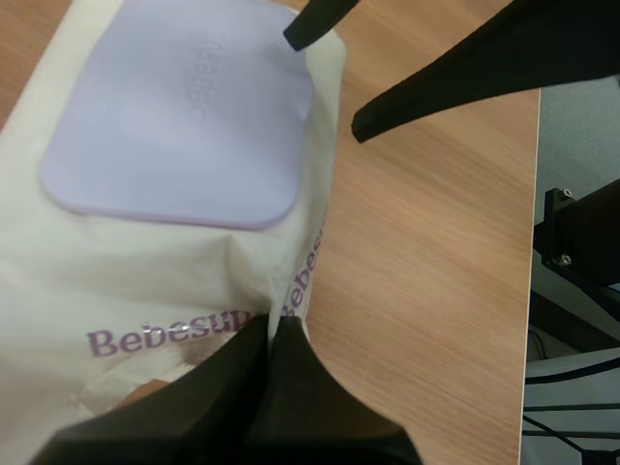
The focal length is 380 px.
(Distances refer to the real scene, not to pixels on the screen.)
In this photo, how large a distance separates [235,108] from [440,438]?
0.18 metres

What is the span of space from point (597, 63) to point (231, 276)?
0.11 meters

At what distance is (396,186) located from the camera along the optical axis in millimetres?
254

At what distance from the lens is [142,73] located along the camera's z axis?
0.405 feet

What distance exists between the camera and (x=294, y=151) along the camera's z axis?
0.13m

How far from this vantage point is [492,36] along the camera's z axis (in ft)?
0.32

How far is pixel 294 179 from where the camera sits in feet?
0.40

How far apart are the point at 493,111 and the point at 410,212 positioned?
0.540ft

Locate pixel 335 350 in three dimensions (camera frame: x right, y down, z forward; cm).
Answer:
(0.9, 6.0, 19.0)

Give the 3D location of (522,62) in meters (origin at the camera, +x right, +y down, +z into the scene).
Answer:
(0.056, -0.046, 0.101)

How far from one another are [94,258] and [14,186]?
0.104ft

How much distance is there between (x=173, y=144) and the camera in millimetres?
113

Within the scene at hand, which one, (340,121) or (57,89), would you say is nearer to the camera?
(57,89)

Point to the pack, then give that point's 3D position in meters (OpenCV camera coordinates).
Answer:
(146, 276), at (-0.048, 0.013, 0.105)

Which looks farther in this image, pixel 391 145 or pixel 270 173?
pixel 391 145

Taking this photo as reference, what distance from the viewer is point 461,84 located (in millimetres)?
110

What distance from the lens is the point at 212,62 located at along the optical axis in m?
0.13

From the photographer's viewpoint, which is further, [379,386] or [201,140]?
[379,386]
